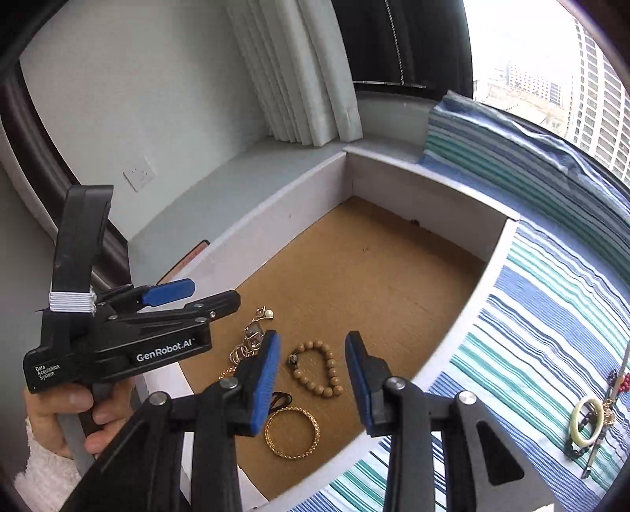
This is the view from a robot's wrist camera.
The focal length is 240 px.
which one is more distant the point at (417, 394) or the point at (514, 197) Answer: the point at (514, 197)
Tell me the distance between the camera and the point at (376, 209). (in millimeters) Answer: 414 mm
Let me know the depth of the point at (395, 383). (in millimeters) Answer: 72 mm
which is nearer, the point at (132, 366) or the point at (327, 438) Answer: the point at (132, 366)
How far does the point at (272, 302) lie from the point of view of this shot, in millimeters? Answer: 352 mm
